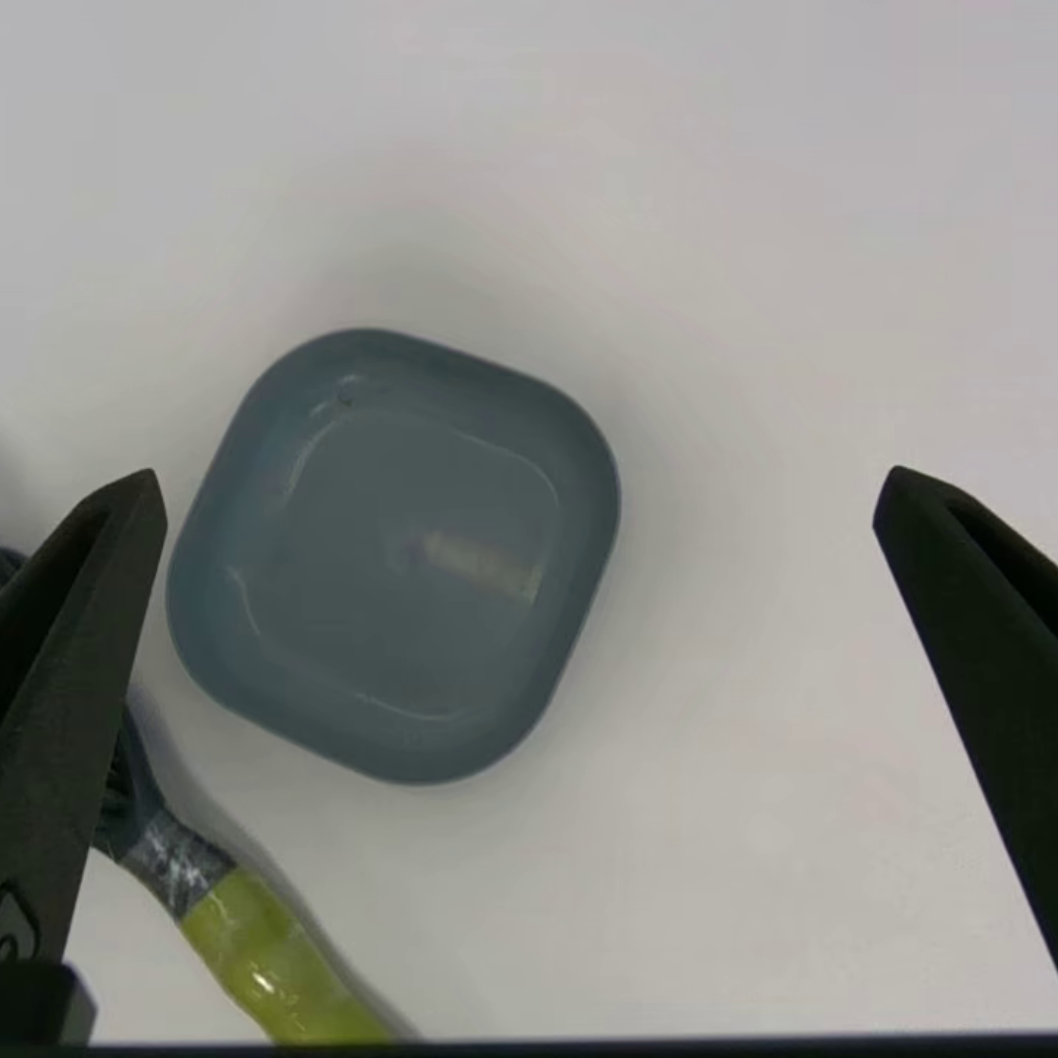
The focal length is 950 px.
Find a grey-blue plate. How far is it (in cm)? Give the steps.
Location: (398, 531)
Edge pixels: (307, 747), (476, 358)
Span in the image = √((476 − 307)² + (747 − 358)²) = 424 px
Physical span ≈ 14.0 cm
Depth = focal length × physical span / span in the image = 950 × 14.0 / 424 = 31.4 cm
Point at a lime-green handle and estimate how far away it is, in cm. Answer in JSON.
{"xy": [254, 945], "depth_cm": 28.0}
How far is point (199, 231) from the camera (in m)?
0.375
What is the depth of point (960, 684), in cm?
10.3
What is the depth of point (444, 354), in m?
0.318
